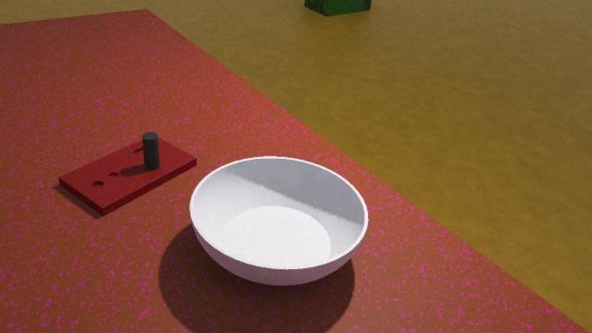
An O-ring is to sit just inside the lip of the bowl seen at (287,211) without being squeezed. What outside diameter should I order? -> 0.156 metres
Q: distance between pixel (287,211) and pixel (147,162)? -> 0.165 metres
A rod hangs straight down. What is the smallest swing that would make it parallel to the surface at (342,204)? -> 28 degrees
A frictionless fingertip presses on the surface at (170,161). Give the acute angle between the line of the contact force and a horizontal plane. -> 90 degrees
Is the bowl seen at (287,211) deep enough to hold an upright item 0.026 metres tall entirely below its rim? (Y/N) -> Y
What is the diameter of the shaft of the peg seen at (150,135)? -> 0.017 metres
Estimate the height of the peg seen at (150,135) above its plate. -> 0.040 metres
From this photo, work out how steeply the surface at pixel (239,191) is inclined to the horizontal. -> 52 degrees
